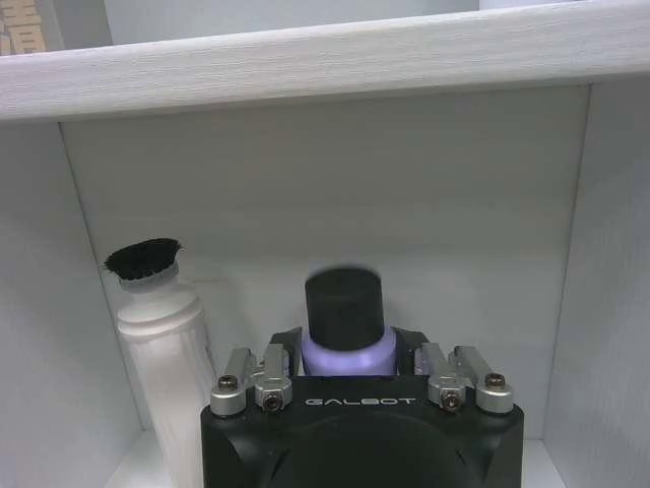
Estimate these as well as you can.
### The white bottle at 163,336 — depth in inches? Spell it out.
seven inches

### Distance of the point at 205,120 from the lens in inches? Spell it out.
eight inches

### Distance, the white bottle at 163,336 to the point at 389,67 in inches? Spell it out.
five inches

